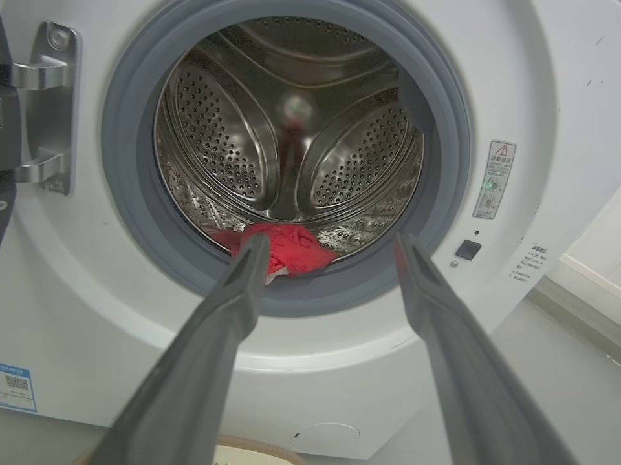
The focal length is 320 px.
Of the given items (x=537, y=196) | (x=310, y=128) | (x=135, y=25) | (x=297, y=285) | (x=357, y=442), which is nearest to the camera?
(x=135, y=25)

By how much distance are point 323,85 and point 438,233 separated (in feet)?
1.368

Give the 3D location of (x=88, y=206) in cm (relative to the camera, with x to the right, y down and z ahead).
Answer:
(-21.3, -2.5, 32.1)

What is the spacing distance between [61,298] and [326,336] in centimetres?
29.9

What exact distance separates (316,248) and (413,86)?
225 millimetres

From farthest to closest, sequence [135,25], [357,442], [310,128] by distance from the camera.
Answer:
1. [310,128]
2. [357,442]
3. [135,25]

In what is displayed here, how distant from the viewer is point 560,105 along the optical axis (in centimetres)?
25.1

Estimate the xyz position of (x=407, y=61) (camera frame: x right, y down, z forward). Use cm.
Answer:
(7.8, -13.8, 24.6)

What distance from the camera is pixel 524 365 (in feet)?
3.378

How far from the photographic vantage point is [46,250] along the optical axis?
328 millimetres

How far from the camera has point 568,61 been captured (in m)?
0.233

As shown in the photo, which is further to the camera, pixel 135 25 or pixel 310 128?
pixel 310 128

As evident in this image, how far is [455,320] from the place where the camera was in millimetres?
69

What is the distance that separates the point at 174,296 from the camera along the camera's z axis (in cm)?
38.4

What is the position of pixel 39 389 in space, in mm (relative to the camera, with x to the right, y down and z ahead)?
(-358, 209, 441)

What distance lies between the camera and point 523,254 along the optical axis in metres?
0.336

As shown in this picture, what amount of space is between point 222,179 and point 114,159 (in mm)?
438

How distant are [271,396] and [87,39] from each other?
44.7 cm

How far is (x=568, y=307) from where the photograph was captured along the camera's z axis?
142.8 cm

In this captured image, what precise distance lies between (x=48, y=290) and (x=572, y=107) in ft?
1.757

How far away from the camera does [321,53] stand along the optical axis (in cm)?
57.7

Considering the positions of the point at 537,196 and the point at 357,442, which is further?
the point at 357,442

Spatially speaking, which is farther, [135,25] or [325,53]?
[325,53]
